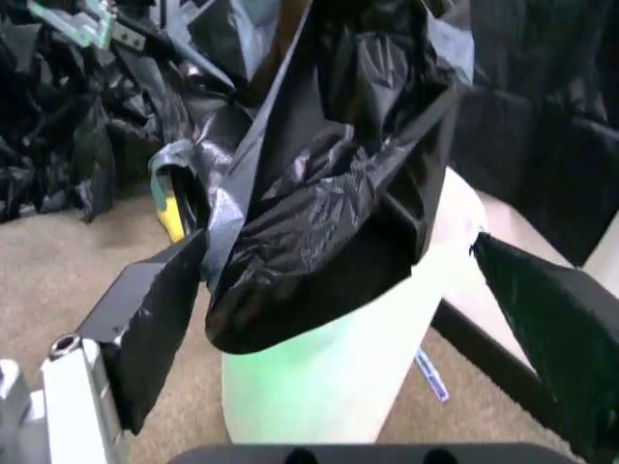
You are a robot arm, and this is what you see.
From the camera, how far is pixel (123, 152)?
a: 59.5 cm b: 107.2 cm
a
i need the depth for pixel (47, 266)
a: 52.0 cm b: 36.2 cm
a
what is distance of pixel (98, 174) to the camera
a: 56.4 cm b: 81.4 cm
a
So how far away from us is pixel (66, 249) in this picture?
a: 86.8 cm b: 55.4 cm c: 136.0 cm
b
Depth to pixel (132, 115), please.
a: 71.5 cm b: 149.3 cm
a
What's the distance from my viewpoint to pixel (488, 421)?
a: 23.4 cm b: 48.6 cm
b
